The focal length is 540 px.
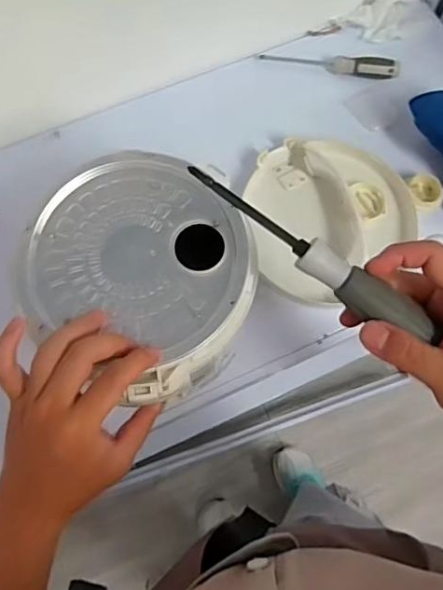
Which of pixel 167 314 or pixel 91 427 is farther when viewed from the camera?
pixel 167 314

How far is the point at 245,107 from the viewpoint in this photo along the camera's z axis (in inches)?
30.38

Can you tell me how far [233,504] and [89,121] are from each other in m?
1.075

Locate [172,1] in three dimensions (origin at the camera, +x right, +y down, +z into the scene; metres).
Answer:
(-0.074, -0.443, 0.769)

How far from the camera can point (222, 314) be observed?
0.425 m

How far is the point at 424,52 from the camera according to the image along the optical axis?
2.407 ft

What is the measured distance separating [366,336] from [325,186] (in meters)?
0.345

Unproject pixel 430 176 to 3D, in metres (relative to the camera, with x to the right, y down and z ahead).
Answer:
(0.260, -0.150, 0.667)

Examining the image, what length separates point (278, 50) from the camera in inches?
29.77

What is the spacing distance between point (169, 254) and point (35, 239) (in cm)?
11.1

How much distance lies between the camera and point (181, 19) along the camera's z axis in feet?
2.574

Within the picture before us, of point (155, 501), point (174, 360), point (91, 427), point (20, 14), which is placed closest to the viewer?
point (91, 427)

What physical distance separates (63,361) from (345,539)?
0.395 meters

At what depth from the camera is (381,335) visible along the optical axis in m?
0.345

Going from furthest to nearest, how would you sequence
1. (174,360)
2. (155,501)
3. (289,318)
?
1. (155,501)
2. (289,318)
3. (174,360)

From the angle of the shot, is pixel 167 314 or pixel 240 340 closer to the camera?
pixel 167 314

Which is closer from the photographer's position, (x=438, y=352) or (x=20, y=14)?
(x=438, y=352)

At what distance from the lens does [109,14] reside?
764 millimetres

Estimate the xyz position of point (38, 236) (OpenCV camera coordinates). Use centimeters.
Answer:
(-15.2, -5.0, 43.9)

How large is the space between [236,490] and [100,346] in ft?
3.898

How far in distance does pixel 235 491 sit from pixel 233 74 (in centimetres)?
109.8

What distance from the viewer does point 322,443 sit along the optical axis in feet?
4.656

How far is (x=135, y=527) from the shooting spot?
4.627 ft
